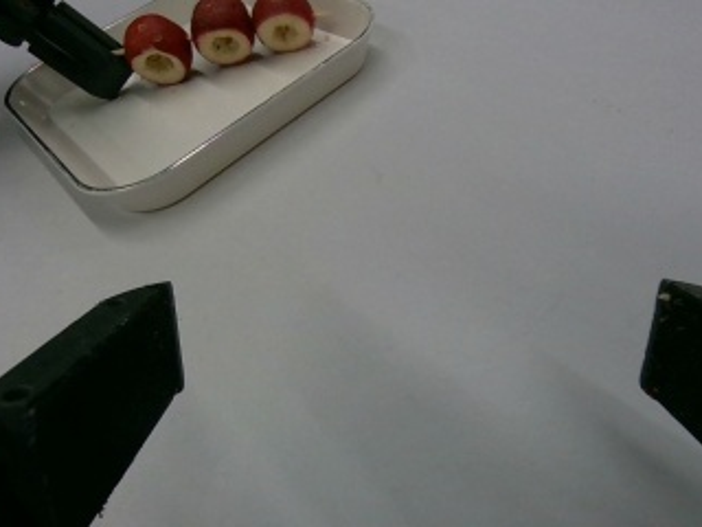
What depth does the camera see the white square dish at column 231, row 132 at? Use centimetres.
18.2
What is the depth value of point column 527, row 97? Use centimetres.
18.5
What depth does the camera see point column 542, row 266 at? Use centimetres.
13.7
How much distance lies between point column 527, row 97 and the white square dish at column 231, row 132, point to point? Use centimetres.
11.6
Please verify whether the lens is less than 5 cm from point column 639, row 431.
no
Given point column 281, row 411 and point column 161, row 135, return the one closer to the camera.
point column 281, row 411
